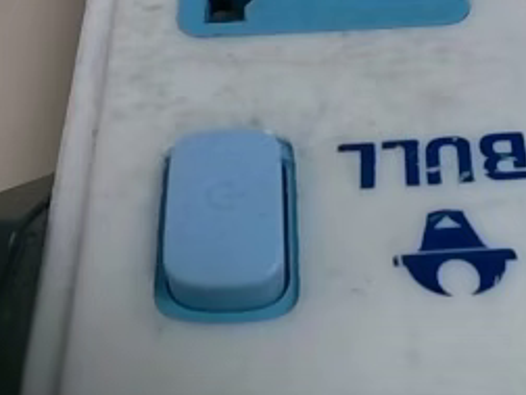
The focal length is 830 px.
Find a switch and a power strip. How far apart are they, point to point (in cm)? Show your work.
Switch: at (226, 187), depth ≈ 7.4 cm
Power strip: at (351, 287), depth ≈ 7.1 cm
Gap across the image ≈ 1.4 cm
Depth gap = 7.4 − 7.1 = 0.3 cm
Total distance = √(gap across the image² + depth gap²) = √(1.4² + 0.3²) = 1.4 cm
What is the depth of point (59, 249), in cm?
7.5
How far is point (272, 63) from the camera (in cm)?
8.8
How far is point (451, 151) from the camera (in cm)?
7.8
